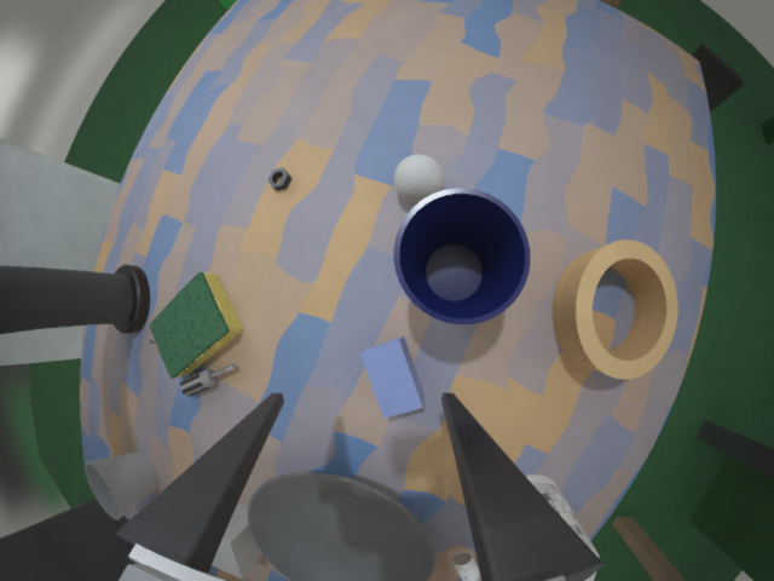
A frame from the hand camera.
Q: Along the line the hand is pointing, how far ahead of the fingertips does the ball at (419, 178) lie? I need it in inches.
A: 4.3in
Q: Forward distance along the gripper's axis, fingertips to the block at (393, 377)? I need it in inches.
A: 2.9in
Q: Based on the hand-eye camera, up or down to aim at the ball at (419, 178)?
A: up
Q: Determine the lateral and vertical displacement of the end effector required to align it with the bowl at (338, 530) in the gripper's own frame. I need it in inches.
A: left 1.5in, then down 8.5in
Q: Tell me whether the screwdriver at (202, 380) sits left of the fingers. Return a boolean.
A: true
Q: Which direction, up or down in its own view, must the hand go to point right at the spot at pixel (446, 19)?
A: up
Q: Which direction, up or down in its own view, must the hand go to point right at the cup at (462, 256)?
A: up
